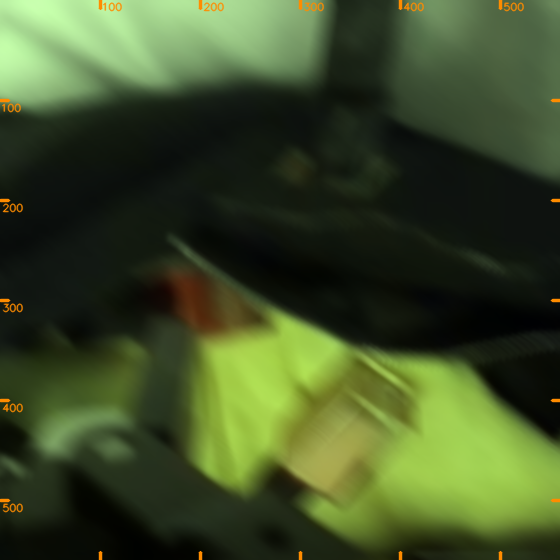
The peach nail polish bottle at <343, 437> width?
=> about 1.4 inches
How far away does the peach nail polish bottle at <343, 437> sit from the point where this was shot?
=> about 12.7 inches
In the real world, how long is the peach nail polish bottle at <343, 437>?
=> about 1.9 inches
